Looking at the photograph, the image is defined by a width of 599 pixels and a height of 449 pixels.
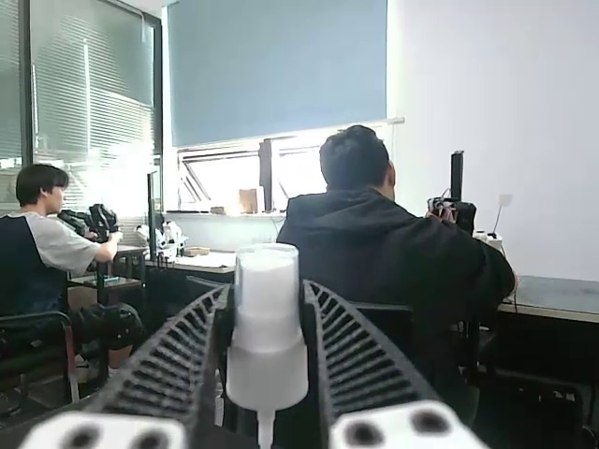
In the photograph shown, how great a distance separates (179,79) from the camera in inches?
106.09

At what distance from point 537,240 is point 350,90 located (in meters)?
1.049

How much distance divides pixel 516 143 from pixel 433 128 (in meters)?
0.326

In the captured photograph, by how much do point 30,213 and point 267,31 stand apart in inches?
57.89

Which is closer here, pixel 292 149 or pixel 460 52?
pixel 460 52

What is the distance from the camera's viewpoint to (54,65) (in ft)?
7.685

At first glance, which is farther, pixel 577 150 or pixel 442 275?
pixel 577 150

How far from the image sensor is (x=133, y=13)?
2654mm

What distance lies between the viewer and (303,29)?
84.87 inches

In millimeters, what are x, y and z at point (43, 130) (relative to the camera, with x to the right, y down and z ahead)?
(-1354, -494, 2318)

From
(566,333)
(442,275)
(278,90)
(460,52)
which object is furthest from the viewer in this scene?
(278,90)

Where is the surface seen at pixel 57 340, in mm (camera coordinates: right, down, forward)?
(-872, 444, 1582)

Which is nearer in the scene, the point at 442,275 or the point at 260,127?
the point at 442,275

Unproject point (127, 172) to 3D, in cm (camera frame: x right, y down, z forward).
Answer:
(-103.8, -30.6, 267.9)

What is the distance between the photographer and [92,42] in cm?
248.2

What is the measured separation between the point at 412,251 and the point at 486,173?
1116 mm

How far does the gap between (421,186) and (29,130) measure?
2027 mm

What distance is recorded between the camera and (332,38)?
6.788 feet

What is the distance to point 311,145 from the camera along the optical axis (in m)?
2.270

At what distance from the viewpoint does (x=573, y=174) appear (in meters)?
1.510

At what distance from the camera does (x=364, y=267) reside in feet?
2.454

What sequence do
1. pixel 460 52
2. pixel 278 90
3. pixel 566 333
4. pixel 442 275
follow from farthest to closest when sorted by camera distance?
pixel 278 90, pixel 460 52, pixel 566 333, pixel 442 275

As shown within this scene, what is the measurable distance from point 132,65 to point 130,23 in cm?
24.8
